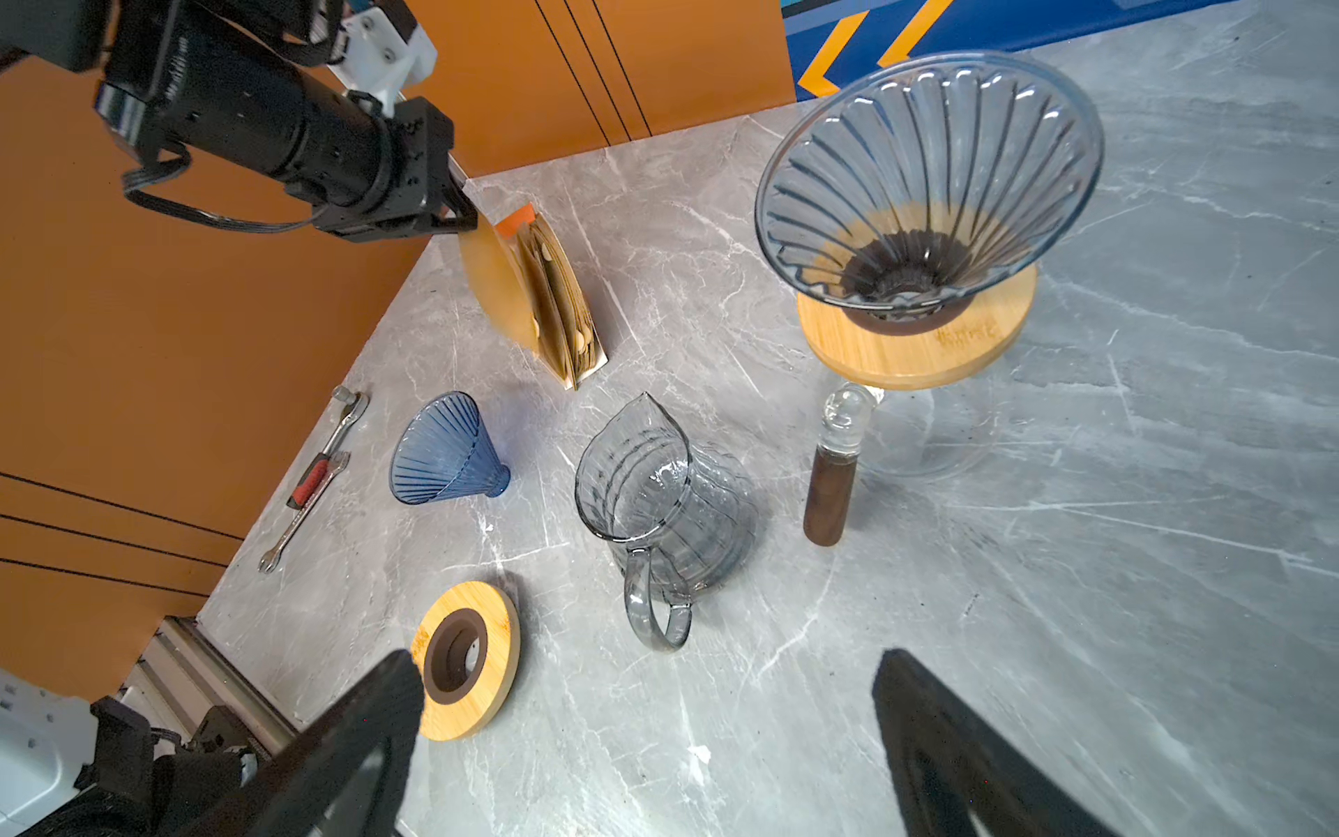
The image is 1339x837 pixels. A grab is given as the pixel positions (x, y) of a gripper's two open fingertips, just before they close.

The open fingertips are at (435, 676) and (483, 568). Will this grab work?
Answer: Yes

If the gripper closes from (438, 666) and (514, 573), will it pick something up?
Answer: Yes

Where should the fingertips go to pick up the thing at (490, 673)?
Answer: [[472, 651], [550, 677]]

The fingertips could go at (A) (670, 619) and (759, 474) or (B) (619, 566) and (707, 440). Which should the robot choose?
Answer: B

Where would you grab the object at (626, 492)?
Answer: [[621, 566], [696, 430]]

